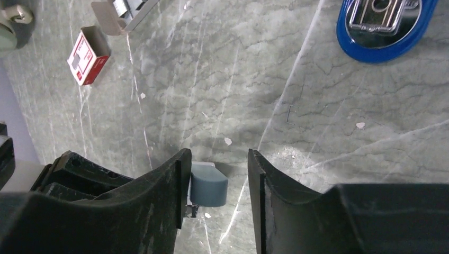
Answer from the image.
Forward gap along the tool axis between gripper tips and the red-and-white box at <89, 55>? Reply in plain English. Approximately 0.139 m.
side-to-side offset of the red-and-white box at <89, 55> from fingertips
Reply in plain English. About 0.148 m to the left, I think.
